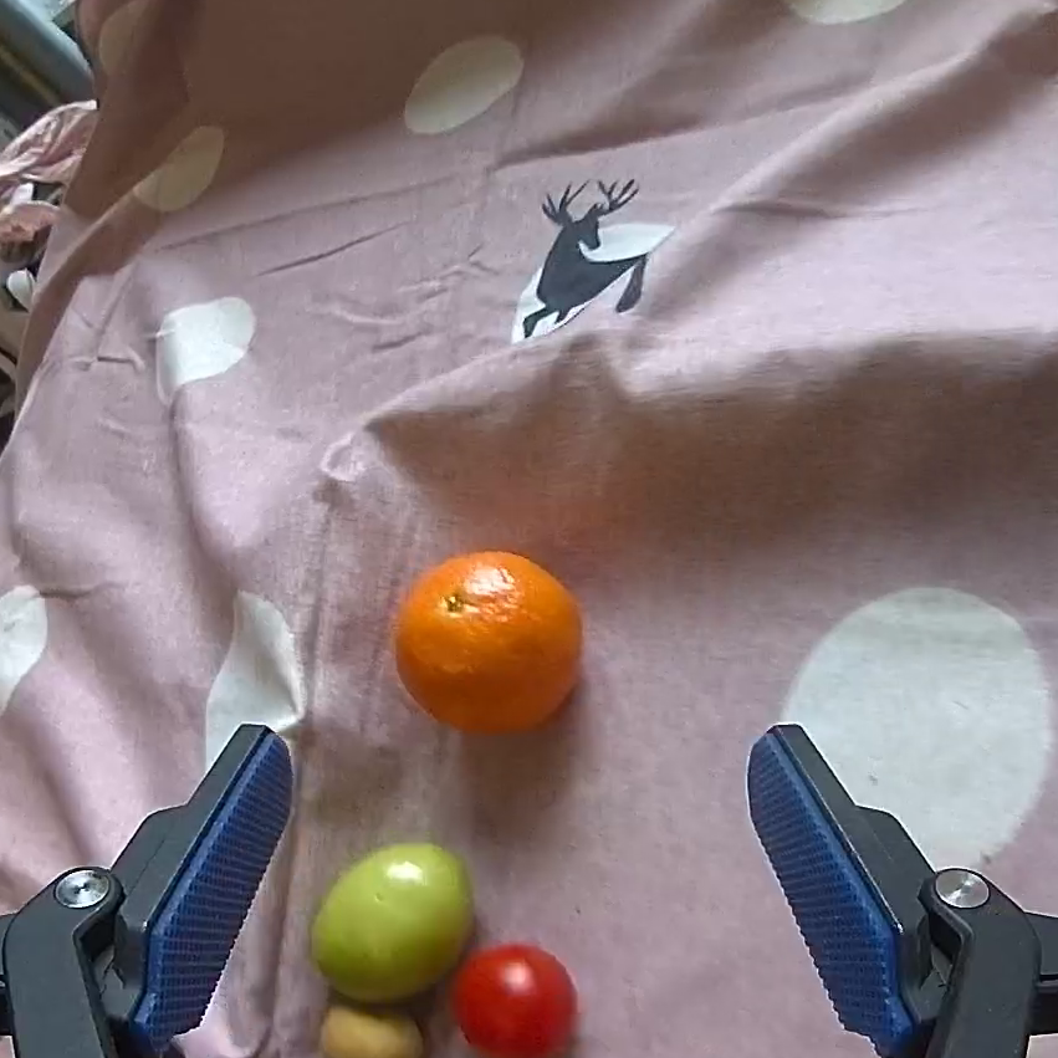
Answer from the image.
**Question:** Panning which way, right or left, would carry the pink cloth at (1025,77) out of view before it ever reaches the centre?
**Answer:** left

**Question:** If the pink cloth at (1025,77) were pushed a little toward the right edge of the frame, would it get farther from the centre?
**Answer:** yes

